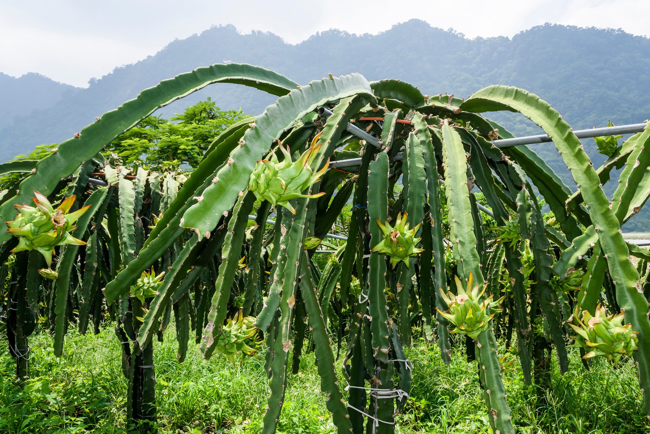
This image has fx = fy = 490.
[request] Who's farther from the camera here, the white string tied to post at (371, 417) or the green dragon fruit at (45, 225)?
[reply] white string tied to post
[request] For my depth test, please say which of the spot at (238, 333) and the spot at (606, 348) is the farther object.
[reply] spot at (238, 333)
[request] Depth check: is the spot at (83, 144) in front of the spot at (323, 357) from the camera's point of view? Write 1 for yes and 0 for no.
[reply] 1
